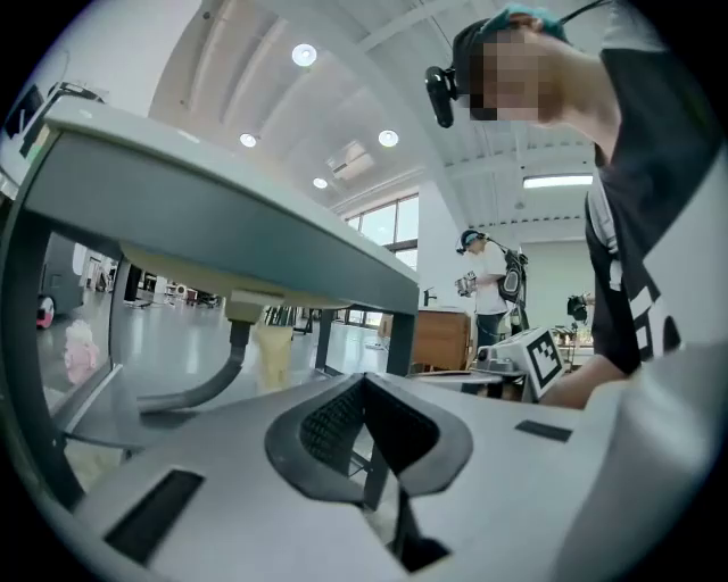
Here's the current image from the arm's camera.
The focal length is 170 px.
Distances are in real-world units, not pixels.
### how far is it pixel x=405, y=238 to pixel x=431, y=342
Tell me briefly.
Straight-line distance, pixel x=405, y=238 to pixel x=431, y=342: 470.0 cm.

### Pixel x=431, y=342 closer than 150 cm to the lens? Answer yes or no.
Yes.

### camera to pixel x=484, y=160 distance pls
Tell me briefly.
Pixel x=484, y=160 sits 169.3 cm from the camera.

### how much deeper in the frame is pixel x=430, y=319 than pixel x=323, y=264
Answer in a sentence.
Along the optical axis, pixel x=430, y=319 is offset behind pixel x=323, y=264 by 85.8 cm.

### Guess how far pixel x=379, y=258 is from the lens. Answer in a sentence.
From where the picture was taken, pixel x=379, y=258 is about 31.0 cm away.

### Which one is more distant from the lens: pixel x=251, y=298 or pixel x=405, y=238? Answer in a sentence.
Measured from the camera, the farther of pixel x=251, y=298 and pixel x=405, y=238 is pixel x=405, y=238.

